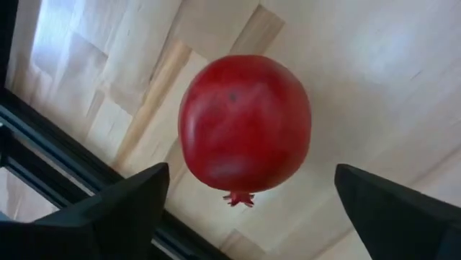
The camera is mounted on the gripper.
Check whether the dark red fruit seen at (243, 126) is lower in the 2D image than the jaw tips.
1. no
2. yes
1

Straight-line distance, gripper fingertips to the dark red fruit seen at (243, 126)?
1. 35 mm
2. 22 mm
2

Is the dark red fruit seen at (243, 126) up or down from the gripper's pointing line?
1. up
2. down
1

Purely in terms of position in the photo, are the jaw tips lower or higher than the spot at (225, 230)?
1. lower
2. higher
2

